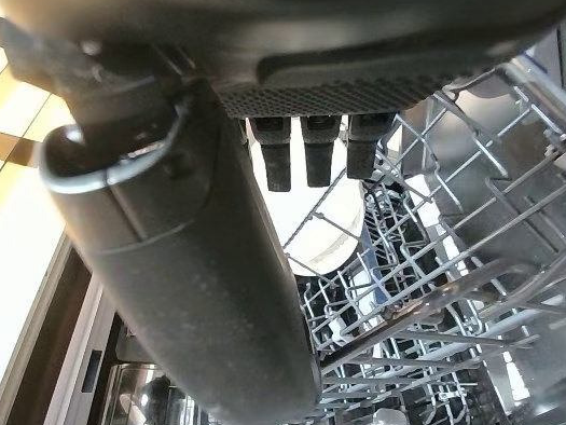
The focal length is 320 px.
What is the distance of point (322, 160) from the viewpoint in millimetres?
162

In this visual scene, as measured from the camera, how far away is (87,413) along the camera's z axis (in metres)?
0.22

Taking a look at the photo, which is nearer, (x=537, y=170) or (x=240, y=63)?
(x=240, y=63)

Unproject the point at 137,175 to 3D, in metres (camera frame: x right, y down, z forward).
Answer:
(-0.022, -0.006, 0.051)

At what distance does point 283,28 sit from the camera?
4.7 cm

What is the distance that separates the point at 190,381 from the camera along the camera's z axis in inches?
3.10

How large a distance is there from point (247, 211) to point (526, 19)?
2.07 inches

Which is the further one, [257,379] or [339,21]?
[257,379]

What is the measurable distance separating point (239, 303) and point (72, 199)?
1.41 inches

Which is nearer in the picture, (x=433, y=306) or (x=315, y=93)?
(x=315, y=93)

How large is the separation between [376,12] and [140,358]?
29.9 centimetres

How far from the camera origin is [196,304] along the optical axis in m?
0.07

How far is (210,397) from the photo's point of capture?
8.3 cm

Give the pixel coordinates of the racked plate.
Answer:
(325, 235)

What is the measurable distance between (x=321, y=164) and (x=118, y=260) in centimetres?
12.0

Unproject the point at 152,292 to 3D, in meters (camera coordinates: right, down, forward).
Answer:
(-0.025, 0.016, 0.062)

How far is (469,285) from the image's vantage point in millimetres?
111

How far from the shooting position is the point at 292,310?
82 millimetres
